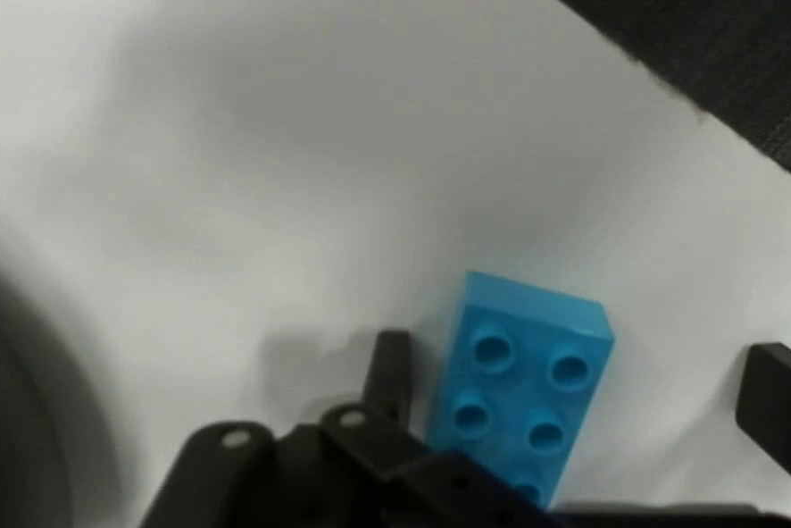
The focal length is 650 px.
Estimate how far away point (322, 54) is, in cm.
12.7
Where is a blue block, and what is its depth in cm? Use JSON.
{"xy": [528, 385], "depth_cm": 12.9}
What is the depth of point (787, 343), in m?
0.14
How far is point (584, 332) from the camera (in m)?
0.12
